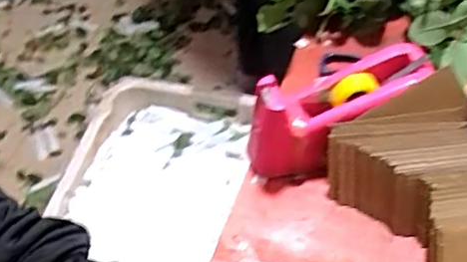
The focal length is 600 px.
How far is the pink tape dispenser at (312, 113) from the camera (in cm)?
63.1
